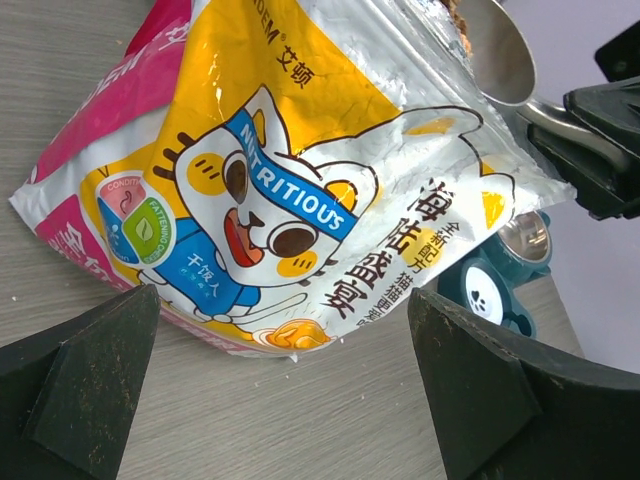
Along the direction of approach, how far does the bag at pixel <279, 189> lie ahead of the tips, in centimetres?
6.1cm
